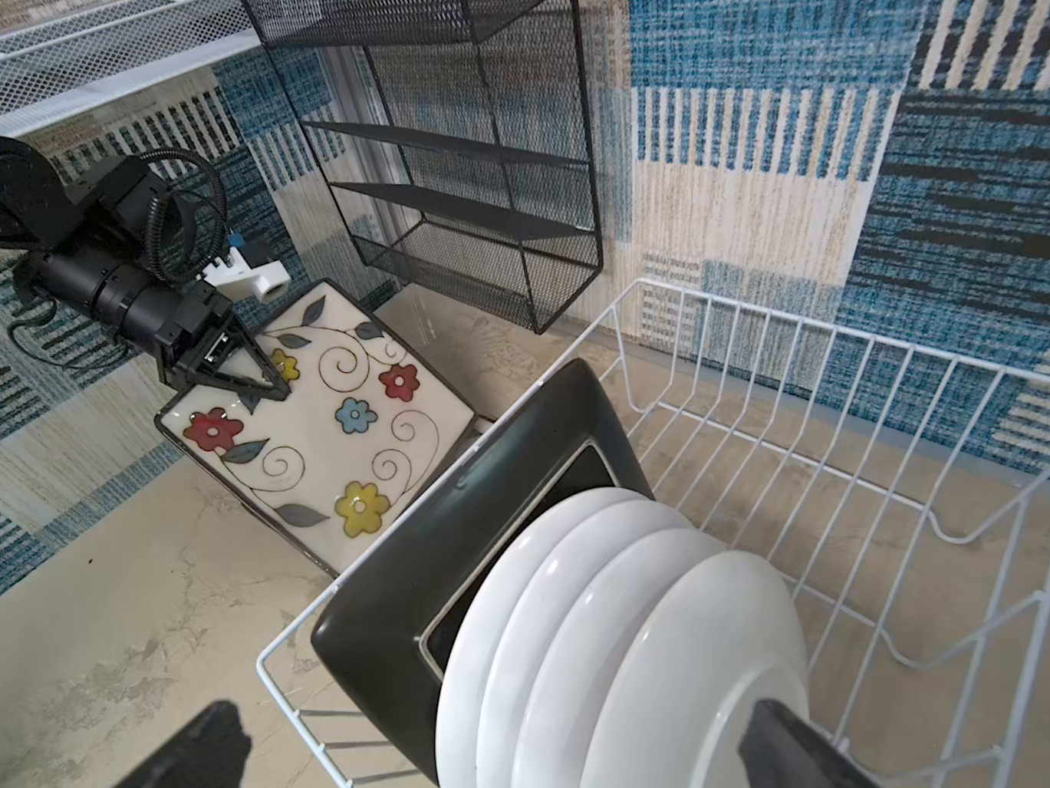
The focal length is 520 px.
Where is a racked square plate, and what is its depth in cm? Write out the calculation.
Location: (485, 529)
Opposite edges: (364, 714), (605, 393)
Size in the image = sqrt((605 - 364)**2 + (714 - 393)**2) = 401 px
Physical size ~ 19.7 cm
Depth = focal length * physical size / size in the image = 520 * 19.7 / 401 = 25.5 cm
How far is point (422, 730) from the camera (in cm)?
24.3
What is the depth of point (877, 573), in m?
0.395
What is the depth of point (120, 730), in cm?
43.6
